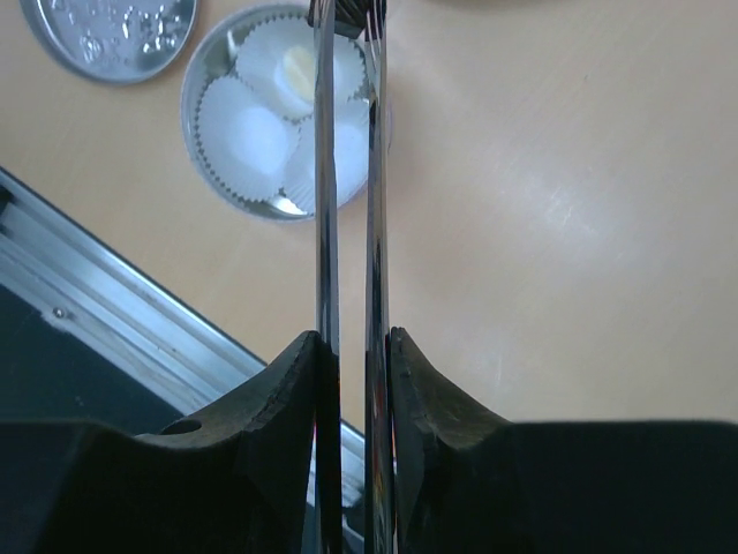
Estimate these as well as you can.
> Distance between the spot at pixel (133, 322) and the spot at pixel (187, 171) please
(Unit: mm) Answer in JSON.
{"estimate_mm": 143}
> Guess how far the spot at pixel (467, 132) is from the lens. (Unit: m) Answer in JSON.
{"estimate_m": 0.338}
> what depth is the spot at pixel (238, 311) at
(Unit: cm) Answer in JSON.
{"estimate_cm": 38.9}
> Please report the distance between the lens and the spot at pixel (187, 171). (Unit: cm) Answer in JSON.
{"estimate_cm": 36.1}
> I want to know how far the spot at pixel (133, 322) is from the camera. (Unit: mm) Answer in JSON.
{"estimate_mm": 397}
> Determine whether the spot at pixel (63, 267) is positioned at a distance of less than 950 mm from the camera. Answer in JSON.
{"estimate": true}
